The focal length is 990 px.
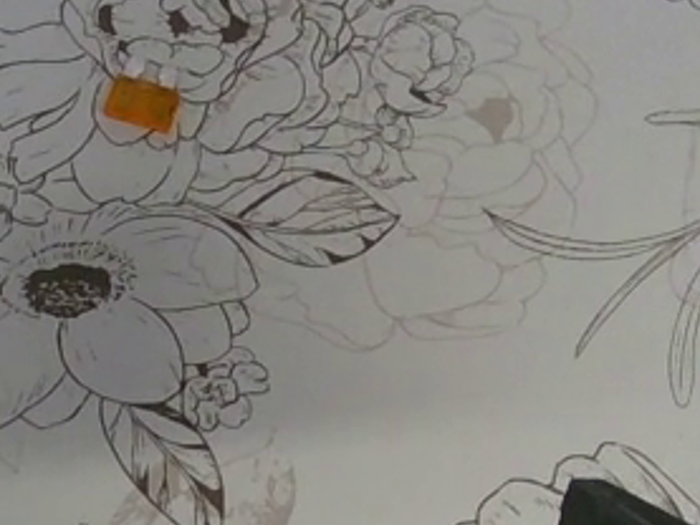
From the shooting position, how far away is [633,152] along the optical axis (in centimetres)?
29.5

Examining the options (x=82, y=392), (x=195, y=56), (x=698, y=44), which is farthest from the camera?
(x=698, y=44)

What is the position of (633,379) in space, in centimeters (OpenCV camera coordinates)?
(8.0, 3.4, 28.3)

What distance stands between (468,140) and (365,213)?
0.121ft

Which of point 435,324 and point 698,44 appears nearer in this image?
point 435,324

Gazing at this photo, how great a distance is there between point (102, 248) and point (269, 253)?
4.5cm

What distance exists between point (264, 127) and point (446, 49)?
0.057 metres

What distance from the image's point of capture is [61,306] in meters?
0.263

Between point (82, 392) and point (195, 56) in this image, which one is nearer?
point (82, 392)

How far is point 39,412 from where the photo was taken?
257 mm

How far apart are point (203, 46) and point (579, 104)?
109mm

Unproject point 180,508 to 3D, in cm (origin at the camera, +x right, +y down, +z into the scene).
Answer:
(-4.5, 6.6, 25.8)

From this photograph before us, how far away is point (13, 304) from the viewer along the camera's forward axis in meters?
0.262

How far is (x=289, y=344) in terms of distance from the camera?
27.1cm

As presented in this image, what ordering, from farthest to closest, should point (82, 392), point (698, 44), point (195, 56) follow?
point (698, 44) > point (195, 56) > point (82, 392)

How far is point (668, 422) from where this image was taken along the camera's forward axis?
283 mm

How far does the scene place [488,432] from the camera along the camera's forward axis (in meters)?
0.275

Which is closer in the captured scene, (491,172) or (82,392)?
(82,392)

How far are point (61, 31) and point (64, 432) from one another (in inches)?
4.36

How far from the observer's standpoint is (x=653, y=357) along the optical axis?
0.286 meters

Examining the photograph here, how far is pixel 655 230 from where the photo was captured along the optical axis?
0.959 feet

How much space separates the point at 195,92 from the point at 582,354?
0.131 m

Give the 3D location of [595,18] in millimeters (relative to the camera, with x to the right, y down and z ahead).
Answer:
(70, -70, 301)
